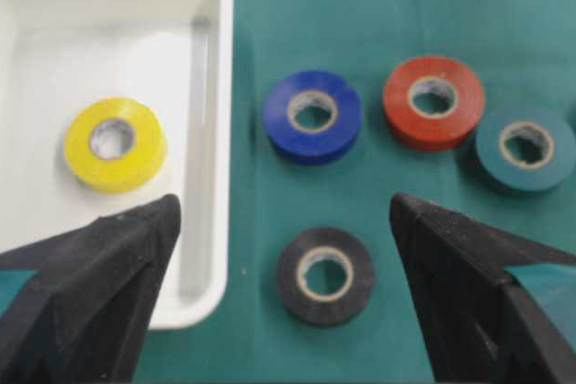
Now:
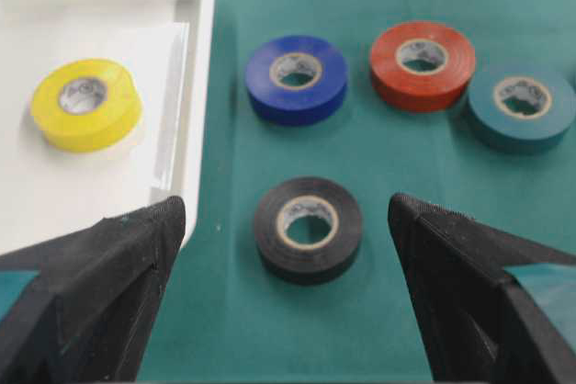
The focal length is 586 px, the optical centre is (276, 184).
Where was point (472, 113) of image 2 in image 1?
[478, 160]
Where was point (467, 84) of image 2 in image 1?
[474, 128]
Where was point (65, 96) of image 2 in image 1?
[95, 139]
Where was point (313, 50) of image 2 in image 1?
[329, 87]
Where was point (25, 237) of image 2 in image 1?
hidden
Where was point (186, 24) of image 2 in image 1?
[204, 49]
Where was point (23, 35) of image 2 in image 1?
[46, 61]
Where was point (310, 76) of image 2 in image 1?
[326, 112]
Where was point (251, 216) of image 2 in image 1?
[273, 259]
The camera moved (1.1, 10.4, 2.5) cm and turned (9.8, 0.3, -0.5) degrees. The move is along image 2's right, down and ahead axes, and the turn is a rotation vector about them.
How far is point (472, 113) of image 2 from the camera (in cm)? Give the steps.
In image 1: (478, 160)
Lens distortion: small
With the camera's turn undone = (478, 160) rotated by (-9.8, -0.3, 0.5) degrees = (476, 262)
Parallax in y = 262 - 113 = 149 px
Pixels from centre = 262 - 184 = 78 px
Depth = (focal length * move down - pixels from centre * move ahead) / parallax = (586 * 10.4 - 78 * 2.5) / 149 = (6094.4 - 195) / 149 = 5899.4 / 149 = 39.6 cm
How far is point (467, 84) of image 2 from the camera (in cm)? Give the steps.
In image 1: (474, 128)
Lens distortion: small
With the camera's turn undone = (474, 128) rotated by (-9.8, -0.3, 0.5) degrees = (470, 230)
Parallax in y = 230 - 84 = 146 px
Pixels from centre = 230 - 184 = 46 px
Depth = (focal length * move down - pixels from centre * move ahead) / parallax = (586 * 10.4 - 46 * 2.5) / 146 = (6094.4 - 115) / 146 = 5979.4 / 146 = 41.0 cm
